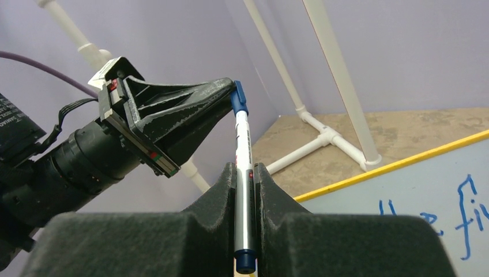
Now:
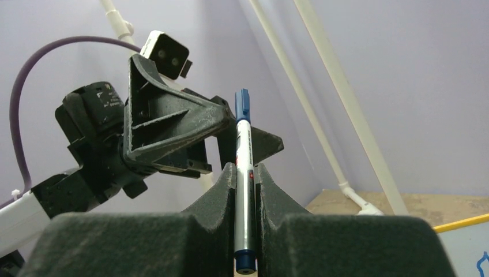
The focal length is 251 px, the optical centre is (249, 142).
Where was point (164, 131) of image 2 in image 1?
moved
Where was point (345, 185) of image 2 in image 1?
[302, 109]
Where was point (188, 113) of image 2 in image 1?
moved
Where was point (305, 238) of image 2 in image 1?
on the gripper
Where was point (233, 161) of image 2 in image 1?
moved
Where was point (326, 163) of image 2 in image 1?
[282, 88]
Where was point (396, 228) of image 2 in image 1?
on the gripper
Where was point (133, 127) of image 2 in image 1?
moved
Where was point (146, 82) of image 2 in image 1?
moved
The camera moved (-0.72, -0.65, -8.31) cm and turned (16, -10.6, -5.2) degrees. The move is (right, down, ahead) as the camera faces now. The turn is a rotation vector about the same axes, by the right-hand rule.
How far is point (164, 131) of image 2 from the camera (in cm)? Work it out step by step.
Same point in image 1: it moved, so can't triangulate
Estimated depth ≈ 19.3 cm
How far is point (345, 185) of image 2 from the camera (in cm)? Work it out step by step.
Same point in image 1: (302, 109)
Lens distortion: small
With the camera's turn undone = (302, 109) rotated by (-16, 10.6, 5.2) degrees = (353, 187)
Disparity in x = 353 - 345 = 8 px, too small to triangulate
Estimated depth ≈ 85.3 cm
